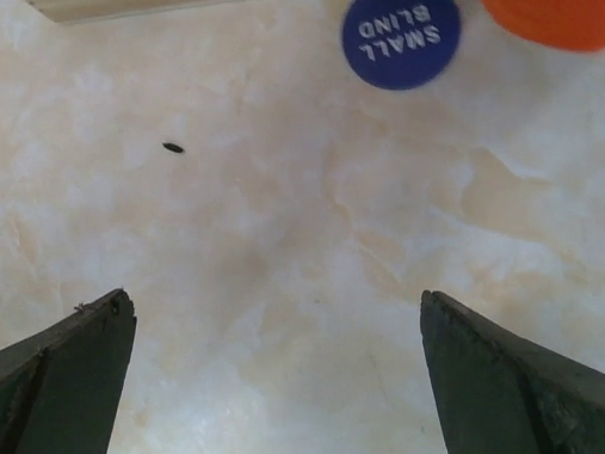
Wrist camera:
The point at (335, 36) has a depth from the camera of 0.22m.
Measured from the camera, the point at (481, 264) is 0.20m away.
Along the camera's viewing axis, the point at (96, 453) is 0.12m out.
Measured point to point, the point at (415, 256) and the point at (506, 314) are 0.04m apart.
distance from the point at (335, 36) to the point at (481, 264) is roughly 0.11m
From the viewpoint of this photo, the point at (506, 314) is 0.20m away.
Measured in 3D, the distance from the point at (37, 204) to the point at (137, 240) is 0.05m.
